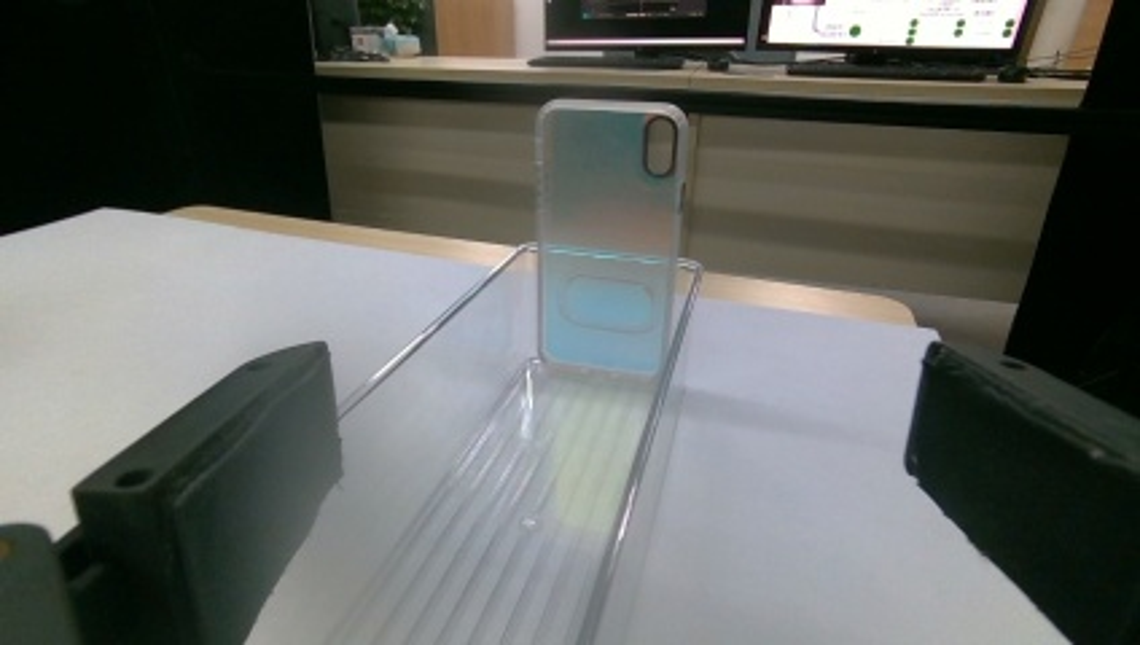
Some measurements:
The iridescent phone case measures 2.9 in across.
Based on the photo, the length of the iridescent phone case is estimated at 5.6 in.
